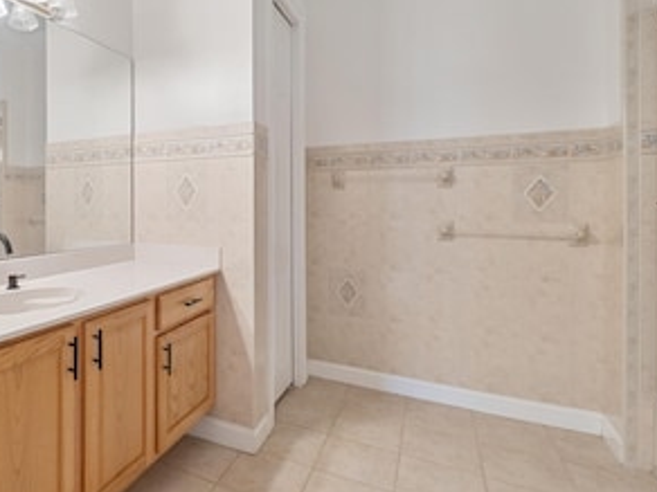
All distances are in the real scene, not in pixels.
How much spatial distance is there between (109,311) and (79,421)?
308mm

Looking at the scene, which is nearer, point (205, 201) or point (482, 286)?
point (205, 201)

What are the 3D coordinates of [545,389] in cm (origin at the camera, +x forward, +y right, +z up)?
(268, 91, -66)

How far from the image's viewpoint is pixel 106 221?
71.0 inches

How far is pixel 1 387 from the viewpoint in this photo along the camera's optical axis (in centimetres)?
84

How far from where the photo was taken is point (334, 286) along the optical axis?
9.21 ft

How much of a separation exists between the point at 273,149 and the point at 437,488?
5.09 feet

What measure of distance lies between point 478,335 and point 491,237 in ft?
1.69

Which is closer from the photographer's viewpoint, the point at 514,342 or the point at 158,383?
the point at 158,383

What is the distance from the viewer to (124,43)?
185cm

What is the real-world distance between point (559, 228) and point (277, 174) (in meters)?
1.33

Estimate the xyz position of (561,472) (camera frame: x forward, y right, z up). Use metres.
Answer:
(2.25, 0.80, -0.87)

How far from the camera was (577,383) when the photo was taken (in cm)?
264

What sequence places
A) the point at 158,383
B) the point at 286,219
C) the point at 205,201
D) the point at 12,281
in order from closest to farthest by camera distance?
the point at 12,281, the point at 158,383, the point at 205,201, the point at 286,219

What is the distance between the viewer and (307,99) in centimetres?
268

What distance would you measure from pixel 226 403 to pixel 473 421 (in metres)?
1.27

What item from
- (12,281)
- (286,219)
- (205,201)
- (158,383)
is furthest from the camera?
(286,219)

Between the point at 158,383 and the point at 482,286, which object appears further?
the point at 482,286

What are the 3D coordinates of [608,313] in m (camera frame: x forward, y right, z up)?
(2.48, 1.09, -0.26)

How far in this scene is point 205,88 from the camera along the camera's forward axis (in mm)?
1832

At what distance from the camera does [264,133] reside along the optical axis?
1974 mm

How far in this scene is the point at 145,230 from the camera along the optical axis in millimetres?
1929

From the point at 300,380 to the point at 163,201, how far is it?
138 centimetres
